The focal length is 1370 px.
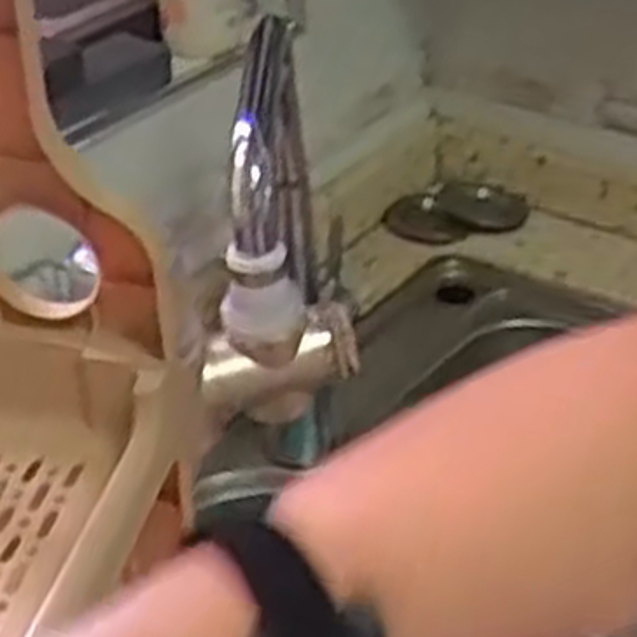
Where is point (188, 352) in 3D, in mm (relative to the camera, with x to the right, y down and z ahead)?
(-67, 17, 709)

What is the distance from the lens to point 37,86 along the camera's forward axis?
47.6 centimetres

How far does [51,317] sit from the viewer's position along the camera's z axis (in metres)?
0.525

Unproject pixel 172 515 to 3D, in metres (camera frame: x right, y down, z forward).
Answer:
(-0.060, 0.081, 0.570)

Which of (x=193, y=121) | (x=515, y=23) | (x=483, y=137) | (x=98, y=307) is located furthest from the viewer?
(x=483, y=137)

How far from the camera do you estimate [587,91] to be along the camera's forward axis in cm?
120.3

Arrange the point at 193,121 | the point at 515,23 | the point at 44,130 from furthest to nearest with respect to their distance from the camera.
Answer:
the point at 515,23, the point at 193,121, the point at 44,130

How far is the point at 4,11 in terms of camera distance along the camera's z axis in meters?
0.460

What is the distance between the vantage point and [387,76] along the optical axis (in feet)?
4.077

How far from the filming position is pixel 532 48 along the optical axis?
1176 mm

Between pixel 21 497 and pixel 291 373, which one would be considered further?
pixel 291 373

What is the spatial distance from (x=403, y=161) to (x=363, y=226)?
79 millimetres

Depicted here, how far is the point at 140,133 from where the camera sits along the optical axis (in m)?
1.006

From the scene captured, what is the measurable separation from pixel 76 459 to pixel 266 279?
0.615 ft

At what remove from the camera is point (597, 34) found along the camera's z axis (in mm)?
1131

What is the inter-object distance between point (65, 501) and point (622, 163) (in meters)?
0.815

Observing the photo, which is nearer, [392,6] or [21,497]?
[21,497]

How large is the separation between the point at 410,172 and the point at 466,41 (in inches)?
5.81

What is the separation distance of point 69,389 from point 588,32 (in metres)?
0.730

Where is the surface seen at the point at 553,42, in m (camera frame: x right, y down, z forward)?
(0.200, -0.235, 1.159)

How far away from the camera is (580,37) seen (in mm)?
1140

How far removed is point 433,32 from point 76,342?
0.768 m

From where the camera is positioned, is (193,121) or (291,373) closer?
(291,373)
